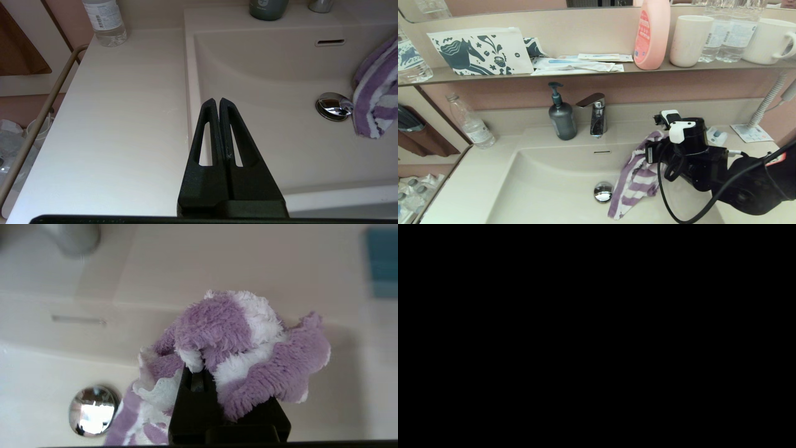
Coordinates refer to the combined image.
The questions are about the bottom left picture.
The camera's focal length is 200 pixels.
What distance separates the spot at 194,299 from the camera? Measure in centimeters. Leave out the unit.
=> 22.0
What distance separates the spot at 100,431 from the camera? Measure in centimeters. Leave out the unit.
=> 24.2
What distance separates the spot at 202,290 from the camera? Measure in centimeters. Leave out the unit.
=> 22.0
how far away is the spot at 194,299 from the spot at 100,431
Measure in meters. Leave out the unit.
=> 0.195
